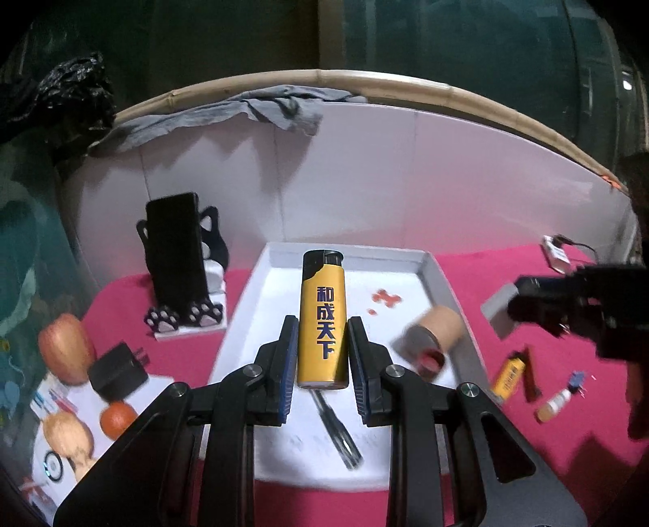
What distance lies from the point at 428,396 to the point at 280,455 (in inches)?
6.74

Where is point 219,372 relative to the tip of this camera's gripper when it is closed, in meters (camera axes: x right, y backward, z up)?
(-0.093, -0.070, -0.062)

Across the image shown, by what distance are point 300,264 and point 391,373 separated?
314 mm

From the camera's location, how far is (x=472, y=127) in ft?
1.006

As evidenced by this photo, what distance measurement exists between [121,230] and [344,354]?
39.8 cm

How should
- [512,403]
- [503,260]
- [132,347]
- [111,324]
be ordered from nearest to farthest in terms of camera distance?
[512,403] → [132,347] → [111,324] → [503,260]

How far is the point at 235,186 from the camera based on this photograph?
1.028ft

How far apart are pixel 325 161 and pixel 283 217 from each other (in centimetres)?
9.7

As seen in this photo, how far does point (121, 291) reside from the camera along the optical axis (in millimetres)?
321

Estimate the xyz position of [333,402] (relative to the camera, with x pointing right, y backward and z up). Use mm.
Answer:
(11, -211, -129)

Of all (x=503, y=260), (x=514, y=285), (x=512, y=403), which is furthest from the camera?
(x=503, y=260)

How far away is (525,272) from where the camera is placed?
37.6cm

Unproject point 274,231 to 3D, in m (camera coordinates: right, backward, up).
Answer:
(-0.069, -0.360, 0.051)

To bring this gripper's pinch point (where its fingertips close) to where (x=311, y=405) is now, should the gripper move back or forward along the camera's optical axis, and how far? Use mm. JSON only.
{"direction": "forward", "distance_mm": 78}

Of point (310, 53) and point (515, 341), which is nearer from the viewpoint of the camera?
point (515, 341)

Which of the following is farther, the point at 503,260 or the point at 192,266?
the point at 503,260

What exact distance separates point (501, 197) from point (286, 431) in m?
0.513

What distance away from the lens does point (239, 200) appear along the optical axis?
325 millimetres

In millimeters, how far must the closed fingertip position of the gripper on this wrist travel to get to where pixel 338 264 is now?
39

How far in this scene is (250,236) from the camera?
0.358 meters

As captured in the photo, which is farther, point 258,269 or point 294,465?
point 258,269

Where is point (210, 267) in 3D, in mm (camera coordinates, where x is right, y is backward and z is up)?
(-147, -312, -2)

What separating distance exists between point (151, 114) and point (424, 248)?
487 millimetres

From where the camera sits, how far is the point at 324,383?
0.329 ft

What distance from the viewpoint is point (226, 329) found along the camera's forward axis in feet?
0.916

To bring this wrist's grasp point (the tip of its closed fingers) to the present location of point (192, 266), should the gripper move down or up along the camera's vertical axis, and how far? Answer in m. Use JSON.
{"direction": "up", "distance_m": 0.034}

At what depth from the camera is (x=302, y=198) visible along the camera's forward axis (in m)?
0.340
